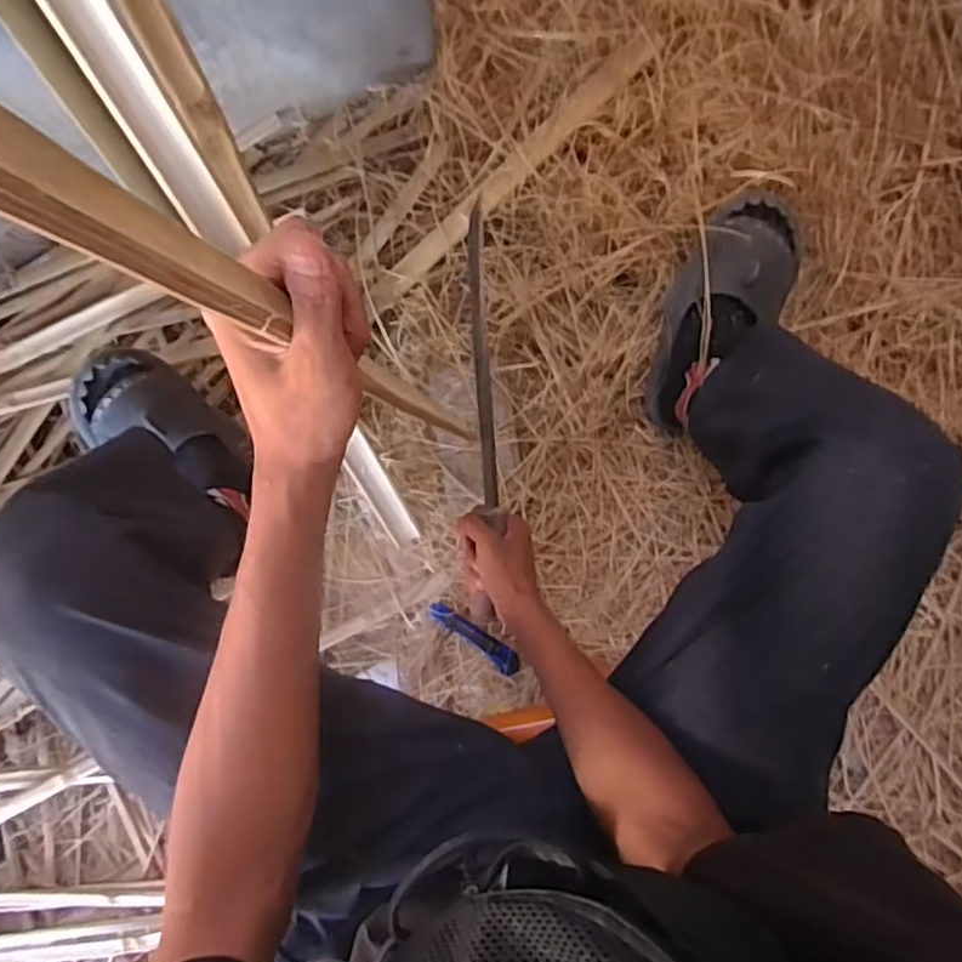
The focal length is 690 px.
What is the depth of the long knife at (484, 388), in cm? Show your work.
Opposite edges: (481, 207), (486, 627)
Actual size parallel to the image plane: about 41.2 cm
Apparent size = sqrt((486 - 481)^2 + (627 - 207)^2) = 420 px
Depth = focal length * actual size / apparent size = 690 * 41.2 / 420 = 67.7 cm
